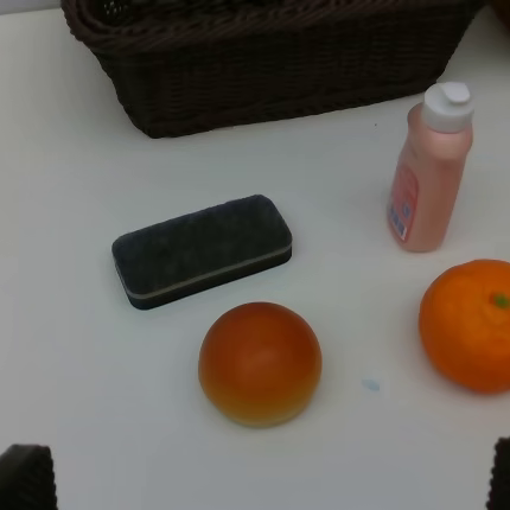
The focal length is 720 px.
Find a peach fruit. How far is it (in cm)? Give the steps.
Pixel: (259, 362)
Opposite edges: (260, 303), (260, 426)
Size in the image = 426 − 303 = 123 px
Physical size ≈ 6.1 cm
Depth = focal length × physical size / size in the image = 720 × 6.1 / 123 = 35.7 cm
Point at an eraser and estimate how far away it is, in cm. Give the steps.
Pixel: (203, 250)
Opposite edges: (120, 277), (285, 222)
Size in the image = √((285 − 120)² + (277 − 222)²) = 174 px
Physical size ≈ 10.4 cm
Depth = focal length × physical size / size in the image = 720 × 10.4 / 174 = 43.0 cm
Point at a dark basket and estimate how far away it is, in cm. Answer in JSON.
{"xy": [272, 72], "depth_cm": 47.4}
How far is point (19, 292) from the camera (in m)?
0.420
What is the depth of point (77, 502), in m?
0.341
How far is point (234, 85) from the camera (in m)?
0.476
